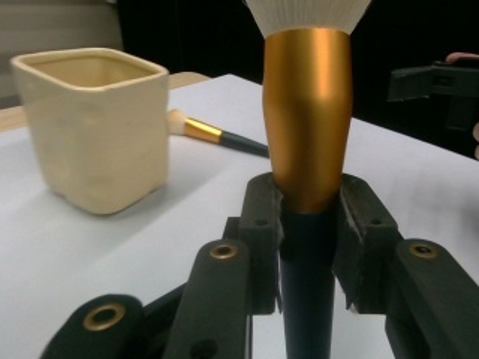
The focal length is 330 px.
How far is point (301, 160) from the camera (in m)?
0.076
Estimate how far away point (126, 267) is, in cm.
22.7
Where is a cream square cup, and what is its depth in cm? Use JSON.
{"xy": [92, 90], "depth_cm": 20.2}
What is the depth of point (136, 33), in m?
1.266
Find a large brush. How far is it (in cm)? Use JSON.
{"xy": [306, 26], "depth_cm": 7.1}
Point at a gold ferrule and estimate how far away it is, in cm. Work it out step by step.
Position in the image: (307, 93)
Edge pixels: (307, 29), (307, 211)
Apparent size = 211 - 29 = 182 px
Physical size ~ 4.1 cm
Distance = focal length * physical size / apparent size = 330 * 4.1 / 182 = 7.4 cm
